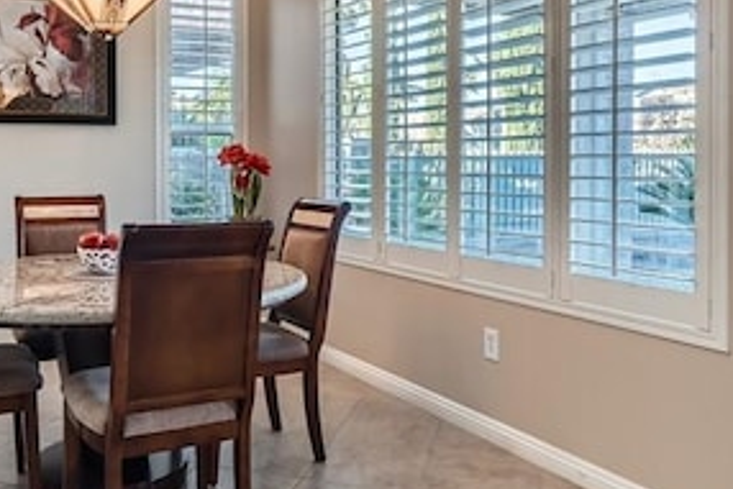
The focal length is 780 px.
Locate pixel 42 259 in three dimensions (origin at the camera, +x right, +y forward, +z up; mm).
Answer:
(-1305, 2997, -61)

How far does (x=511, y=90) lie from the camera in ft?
10.1

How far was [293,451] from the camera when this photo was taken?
3.11 metres

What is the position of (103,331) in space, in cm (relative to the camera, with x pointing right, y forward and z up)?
(-98, 282, -32)

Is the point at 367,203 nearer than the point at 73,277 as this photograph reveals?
No

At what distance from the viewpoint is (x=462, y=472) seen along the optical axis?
9.82 ft

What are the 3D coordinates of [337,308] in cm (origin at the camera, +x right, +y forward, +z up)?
(-18, 436, -34)

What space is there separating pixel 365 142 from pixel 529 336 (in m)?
1.44

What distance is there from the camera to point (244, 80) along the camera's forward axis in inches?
193

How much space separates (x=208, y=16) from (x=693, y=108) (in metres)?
3.23

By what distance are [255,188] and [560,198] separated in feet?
6.69

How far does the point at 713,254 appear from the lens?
2.42 meters

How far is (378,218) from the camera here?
13.0ft

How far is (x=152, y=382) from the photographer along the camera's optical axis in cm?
202

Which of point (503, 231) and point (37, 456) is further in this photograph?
point (503, 231)

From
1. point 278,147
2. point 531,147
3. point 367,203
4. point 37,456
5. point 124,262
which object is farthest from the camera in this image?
point 278,147

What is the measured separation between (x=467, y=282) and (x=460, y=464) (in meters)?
0.74

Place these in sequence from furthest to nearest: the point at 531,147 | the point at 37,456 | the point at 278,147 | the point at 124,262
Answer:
1. the point at 278,147
2. the point at 531,147
3. the point at 37,456
4. the point at 124,262

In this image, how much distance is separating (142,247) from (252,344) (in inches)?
17.4

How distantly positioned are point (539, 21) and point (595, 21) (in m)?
0.28

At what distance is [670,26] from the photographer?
2481 mm

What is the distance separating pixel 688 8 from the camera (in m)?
2.42
